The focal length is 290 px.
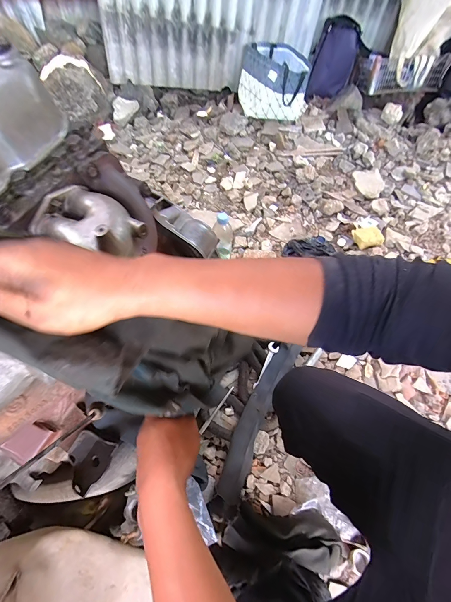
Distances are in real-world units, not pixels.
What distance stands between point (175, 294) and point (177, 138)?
1479 mm

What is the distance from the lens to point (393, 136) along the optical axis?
1396 mm

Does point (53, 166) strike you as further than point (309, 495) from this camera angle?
No

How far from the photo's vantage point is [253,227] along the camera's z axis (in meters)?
1.154

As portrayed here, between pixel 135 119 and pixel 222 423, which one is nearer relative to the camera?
pixel 222 423

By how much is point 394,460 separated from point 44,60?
204.4cm

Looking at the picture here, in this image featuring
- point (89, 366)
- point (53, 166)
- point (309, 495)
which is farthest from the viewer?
point (309, 495)

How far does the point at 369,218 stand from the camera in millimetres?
1132

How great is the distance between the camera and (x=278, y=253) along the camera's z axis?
1089 millimetres

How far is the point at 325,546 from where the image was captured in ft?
1.913

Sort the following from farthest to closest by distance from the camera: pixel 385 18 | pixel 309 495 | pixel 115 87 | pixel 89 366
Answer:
pixel 115 87 > pixel 385 18 > pixel 309 495 > pixel 89 366

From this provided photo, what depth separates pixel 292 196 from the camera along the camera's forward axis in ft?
4.004

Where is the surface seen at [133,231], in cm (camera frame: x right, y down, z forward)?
(-11.6, -8.8, 36.1)

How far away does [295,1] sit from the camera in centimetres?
125.1

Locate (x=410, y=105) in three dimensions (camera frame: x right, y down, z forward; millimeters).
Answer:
(968, -1020, 1491)

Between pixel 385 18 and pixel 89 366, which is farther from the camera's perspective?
pixel 385 18

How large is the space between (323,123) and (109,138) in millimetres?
1101

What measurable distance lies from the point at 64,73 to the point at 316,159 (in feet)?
3.979

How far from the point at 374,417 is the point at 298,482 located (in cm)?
38.4

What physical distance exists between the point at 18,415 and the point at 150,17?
1.701m

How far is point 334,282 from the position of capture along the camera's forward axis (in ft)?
0.769

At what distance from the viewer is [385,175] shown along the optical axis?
1.257 metres

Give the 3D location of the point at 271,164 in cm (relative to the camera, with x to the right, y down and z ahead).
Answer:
(21.7, -65.0, 135.5)
